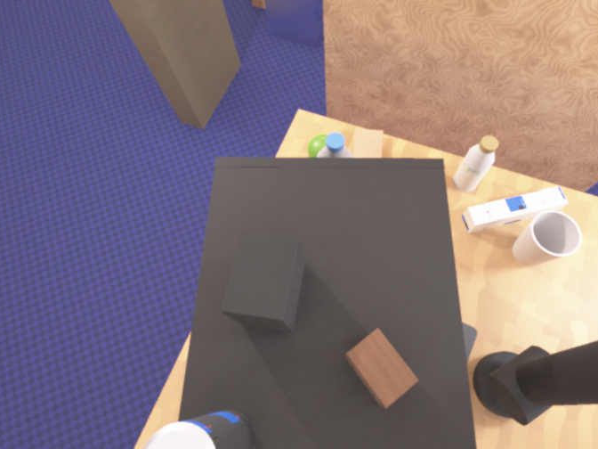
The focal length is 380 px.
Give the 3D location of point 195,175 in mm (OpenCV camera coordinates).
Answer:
(-450, -214, 1742)

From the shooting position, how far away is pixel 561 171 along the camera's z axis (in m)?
1.002

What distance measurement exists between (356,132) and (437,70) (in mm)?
263

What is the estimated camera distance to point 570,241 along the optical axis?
63.1 centimetres

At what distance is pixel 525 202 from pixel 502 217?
59 millimetres

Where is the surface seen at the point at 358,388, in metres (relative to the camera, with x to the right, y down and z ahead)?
(0.060, 0.166, 0.384)

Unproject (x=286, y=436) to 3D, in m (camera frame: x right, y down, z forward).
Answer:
(-0.011, 0.205, 0.375)

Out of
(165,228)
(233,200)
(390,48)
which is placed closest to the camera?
(233,200)

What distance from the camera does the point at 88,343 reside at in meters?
1.503

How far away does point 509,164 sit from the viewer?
1061 mm

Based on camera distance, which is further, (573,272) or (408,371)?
(573,272)

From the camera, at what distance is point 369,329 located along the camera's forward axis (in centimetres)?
40.5

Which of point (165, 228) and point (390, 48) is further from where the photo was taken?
point (165, 228)

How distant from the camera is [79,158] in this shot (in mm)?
1828

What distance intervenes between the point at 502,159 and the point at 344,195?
806 millimetres

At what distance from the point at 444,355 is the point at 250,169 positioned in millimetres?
313

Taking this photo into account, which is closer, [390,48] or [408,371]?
[408,371]

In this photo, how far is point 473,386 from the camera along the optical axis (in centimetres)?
63.1

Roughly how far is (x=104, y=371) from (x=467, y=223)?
1.368 meters

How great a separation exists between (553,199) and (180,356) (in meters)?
0.758

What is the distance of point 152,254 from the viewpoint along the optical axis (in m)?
1.617

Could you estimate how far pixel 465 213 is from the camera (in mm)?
731

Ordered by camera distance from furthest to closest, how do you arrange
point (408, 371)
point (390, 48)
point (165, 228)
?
point (165, 228) > point (390, 48) > point (408, 371)
